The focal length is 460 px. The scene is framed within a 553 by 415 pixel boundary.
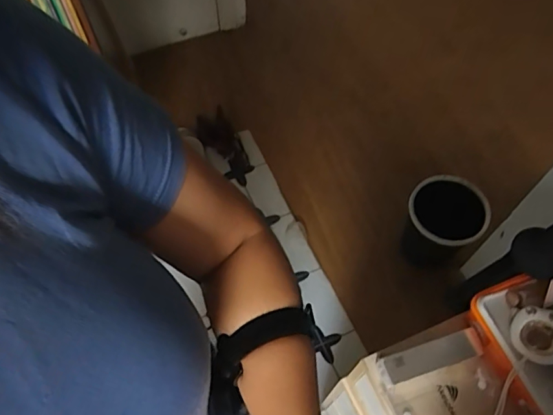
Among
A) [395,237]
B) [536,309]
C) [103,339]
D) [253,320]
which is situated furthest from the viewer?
[395,237]

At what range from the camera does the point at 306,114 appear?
1.935m

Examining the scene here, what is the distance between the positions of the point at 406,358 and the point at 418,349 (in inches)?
0.90

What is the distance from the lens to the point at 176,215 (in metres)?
0.307

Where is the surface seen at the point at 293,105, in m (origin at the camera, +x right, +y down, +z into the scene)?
(0.070, -0.412, 1.964)

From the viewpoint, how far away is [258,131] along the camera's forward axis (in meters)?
1.896

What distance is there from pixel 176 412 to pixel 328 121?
5.774 feet

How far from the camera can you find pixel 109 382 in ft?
0.663

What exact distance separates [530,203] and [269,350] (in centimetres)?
99.6

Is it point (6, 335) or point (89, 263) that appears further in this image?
point (89, 263)

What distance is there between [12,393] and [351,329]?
51.34 inches

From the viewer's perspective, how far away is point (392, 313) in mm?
1439

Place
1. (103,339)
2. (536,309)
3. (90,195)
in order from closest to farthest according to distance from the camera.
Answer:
(103,339)
(90,195)
(536,309)

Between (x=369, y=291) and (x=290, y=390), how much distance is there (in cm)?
124.3

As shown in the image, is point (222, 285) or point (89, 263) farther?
point (222, 285)

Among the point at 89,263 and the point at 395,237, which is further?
the point at 395,237

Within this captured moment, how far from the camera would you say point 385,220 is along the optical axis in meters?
1.711

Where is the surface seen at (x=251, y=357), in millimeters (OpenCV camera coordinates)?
(-18, 111, 332)

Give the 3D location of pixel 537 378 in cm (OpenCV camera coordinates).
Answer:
(34.3, 22.4, 58.2)

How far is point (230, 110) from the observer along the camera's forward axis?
77.96 inches

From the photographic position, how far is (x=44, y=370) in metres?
0.180

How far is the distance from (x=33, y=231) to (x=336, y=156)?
169.3cm

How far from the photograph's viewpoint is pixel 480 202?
4.521 ft
